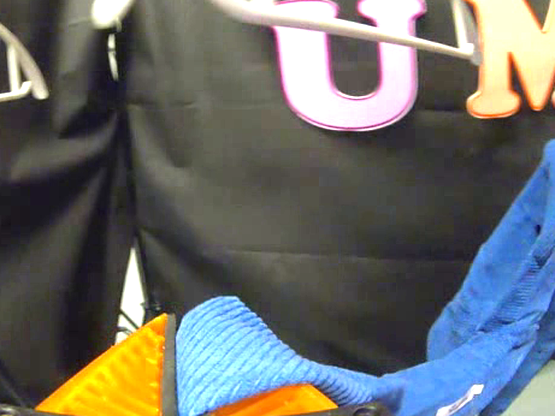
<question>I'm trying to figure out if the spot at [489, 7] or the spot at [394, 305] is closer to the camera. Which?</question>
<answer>spot at [489, 7]</answer>
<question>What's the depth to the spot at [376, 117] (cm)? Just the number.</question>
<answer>69.6</answer>
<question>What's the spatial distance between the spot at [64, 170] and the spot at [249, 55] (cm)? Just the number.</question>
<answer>44.5</answer>
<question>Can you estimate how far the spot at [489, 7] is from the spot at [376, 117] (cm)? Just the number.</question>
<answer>33.0</answer>
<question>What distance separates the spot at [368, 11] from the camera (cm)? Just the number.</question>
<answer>61.0</answer>
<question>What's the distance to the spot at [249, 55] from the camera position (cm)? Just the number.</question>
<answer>71.7</answer>
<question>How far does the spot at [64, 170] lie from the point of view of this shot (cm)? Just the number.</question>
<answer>60.9</answer>
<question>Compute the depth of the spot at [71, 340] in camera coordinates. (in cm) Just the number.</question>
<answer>65.5</answer>
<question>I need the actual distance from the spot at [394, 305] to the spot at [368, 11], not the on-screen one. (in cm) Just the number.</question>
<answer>71.1</answer>
